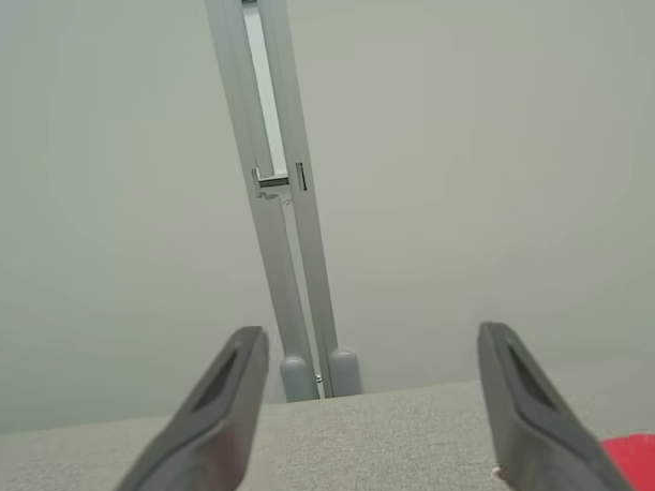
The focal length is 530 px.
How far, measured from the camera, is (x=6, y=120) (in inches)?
24.82

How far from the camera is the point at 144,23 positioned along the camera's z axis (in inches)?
23.14

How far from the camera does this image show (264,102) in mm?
627

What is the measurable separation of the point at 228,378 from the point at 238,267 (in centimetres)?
61.1

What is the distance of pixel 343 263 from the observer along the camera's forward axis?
0.690 metres

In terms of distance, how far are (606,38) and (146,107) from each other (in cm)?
51.7

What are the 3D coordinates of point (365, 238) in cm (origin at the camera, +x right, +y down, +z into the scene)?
(4.8, -0.8, 67.7)

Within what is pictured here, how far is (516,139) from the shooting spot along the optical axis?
628 mm

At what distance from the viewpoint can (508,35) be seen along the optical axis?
59.0cm

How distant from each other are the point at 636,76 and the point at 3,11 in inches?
27.12

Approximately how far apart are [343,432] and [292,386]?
0.375 m

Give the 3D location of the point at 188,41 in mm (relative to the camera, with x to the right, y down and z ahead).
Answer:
(-149, -217, 593)

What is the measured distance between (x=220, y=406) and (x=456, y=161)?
1.952 feet

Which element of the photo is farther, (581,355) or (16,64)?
(581,355)

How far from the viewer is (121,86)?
614mm

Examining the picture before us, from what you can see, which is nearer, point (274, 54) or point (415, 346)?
point (274, 54)

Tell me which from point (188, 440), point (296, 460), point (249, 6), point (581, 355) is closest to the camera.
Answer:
point (188, 440)

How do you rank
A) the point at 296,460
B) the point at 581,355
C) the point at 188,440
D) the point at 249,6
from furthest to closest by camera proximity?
the point at 581,355 → the point at 249,6 → the point at 296,460 → the point at 188,440

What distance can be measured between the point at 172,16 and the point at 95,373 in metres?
0.480

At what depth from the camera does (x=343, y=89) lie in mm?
617

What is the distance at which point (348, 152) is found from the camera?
64.2 cm

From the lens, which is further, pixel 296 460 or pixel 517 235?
pixel 517 235

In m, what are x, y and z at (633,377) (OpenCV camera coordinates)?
(0.243, 0.105, 0.399)
